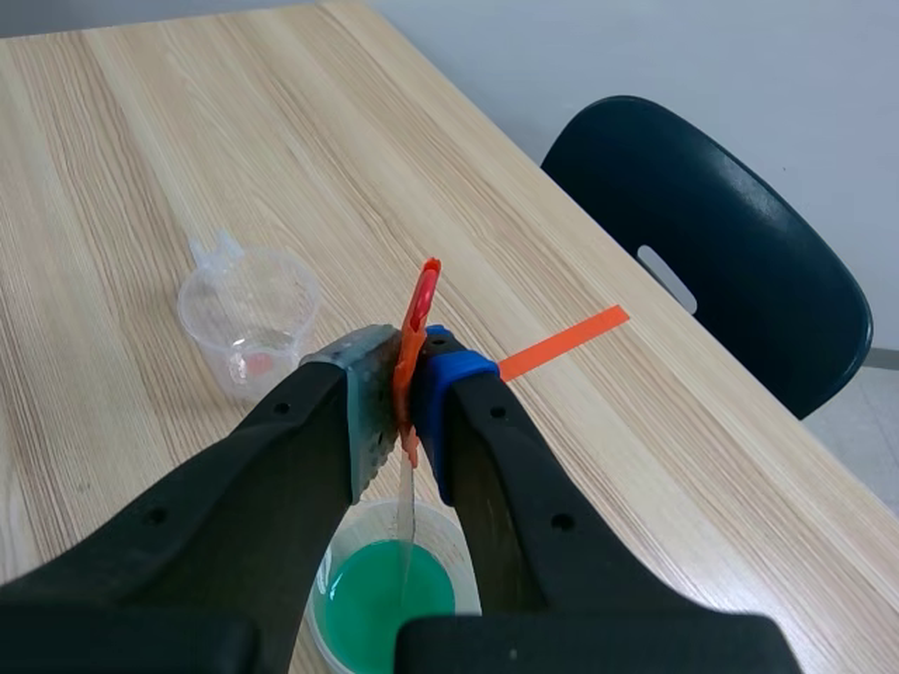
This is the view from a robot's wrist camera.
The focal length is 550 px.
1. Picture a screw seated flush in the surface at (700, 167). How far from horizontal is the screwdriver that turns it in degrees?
44
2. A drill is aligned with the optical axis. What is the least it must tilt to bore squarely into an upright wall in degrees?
54
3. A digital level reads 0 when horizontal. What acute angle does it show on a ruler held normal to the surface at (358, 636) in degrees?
78
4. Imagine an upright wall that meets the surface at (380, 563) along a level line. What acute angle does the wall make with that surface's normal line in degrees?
18
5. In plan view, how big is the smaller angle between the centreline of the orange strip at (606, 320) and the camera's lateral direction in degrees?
33
